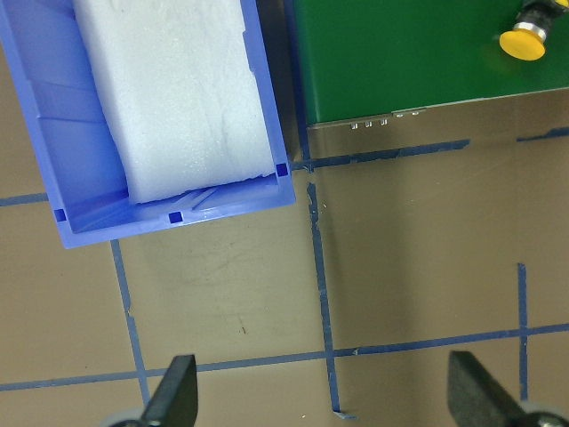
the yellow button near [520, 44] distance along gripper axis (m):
0.222
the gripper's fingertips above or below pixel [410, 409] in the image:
above
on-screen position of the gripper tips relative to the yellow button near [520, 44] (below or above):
below
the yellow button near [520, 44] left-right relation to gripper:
right
